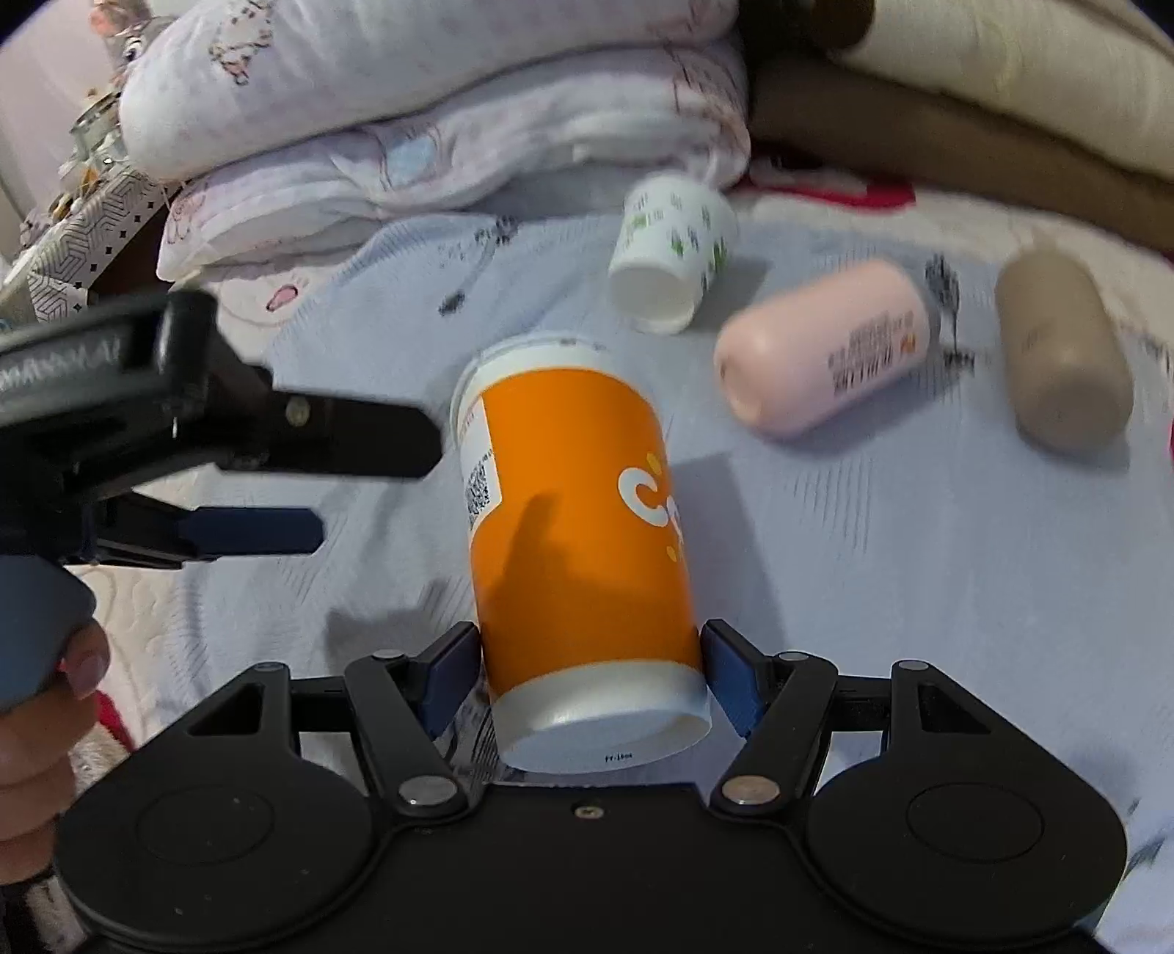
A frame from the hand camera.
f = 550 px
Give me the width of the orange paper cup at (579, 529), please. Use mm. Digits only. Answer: 55
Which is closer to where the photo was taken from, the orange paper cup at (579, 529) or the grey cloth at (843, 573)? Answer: orange paper cup
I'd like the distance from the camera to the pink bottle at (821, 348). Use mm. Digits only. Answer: 206
